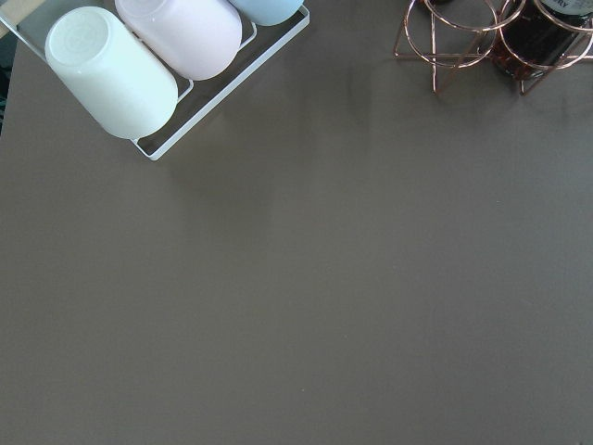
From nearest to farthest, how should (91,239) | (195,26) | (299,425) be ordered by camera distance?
(195,26), (299,425), (91,239)

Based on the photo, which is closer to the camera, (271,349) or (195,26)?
(195,26)

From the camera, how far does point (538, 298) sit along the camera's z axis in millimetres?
417

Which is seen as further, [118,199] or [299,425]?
[118,199]

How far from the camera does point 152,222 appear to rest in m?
0.443

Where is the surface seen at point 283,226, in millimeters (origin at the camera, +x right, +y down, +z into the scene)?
(-13, 2, 437)

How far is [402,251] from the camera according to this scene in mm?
428

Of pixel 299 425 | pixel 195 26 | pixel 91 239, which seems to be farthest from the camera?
pixel 91 239

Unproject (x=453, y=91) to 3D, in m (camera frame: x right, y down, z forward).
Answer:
(0.163, -0.140, 0.450)

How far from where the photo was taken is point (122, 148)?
455 millimetres

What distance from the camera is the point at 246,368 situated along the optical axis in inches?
16.48

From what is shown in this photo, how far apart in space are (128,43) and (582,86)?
17.28 inches

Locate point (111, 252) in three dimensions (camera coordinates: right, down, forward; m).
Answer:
(-0.189, 0.028, 0.440)

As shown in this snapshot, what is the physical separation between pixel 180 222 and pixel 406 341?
25.4 centimetres

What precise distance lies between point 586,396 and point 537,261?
0.132m

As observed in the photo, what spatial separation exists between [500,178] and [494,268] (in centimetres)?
9.1

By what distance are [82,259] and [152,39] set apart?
238 mm

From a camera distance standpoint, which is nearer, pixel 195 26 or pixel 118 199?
pixel 195 26

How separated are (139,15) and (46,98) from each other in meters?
0.227

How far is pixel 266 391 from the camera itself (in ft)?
1.361

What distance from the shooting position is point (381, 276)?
426 millimetres

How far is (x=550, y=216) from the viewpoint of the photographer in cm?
42.7

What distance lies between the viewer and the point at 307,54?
462mm
